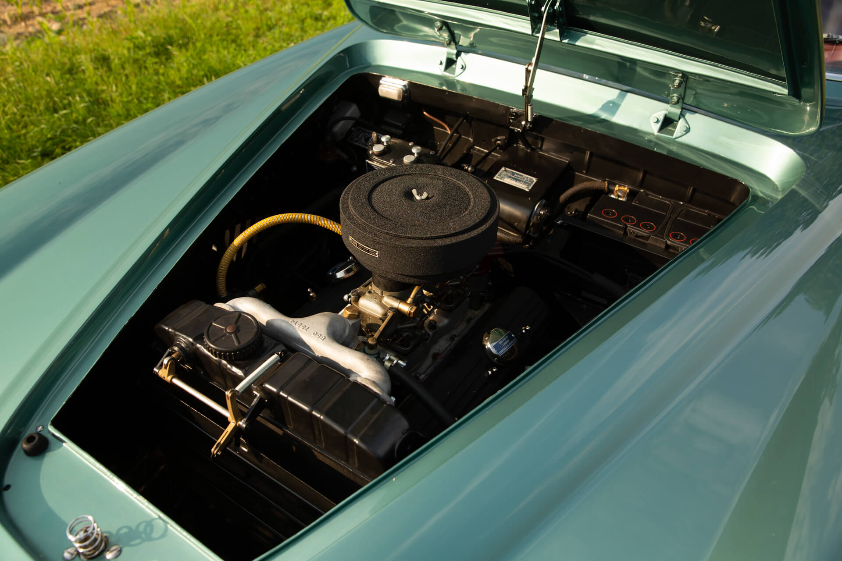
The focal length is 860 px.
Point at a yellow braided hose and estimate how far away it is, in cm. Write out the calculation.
Position in the image: (260, 229)
Endpoints: (216, 268), (321, 216)
Span in pixels = √((321 - 216)² + (268 - 216)²) = 117 px
True span ≈ 21.9 cm
Distance = focal length · true span / span in pixels = 860 · 21.9 / 117 = 161.0 cm
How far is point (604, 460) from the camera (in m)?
1.181
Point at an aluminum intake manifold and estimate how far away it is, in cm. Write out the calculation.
Position in the image: (321, 342)
Endpoints: (235, 298), (390, 380)
Span in pixels = √((390 - 235)² + (380 - 298)²) = 175 px
True span ≈ 29.5 cm
Distance = focal length · true span / span in pixels = 860 · 29.5 / 175 = 145.0 cm
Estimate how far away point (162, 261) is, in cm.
150.3
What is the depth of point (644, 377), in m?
1.253
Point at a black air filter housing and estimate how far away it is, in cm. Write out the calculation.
Position in the image: (419, 223)
Endpoints: (341, 221), (496, 223)
Span in pixels = √((496 - 341)² + (223 - 221)²) = 155 px
True span ≈ 25.8 cm
Distance = focal length · true span / span in pixels = 860 · 25.8 / 155 = 143.1 cm
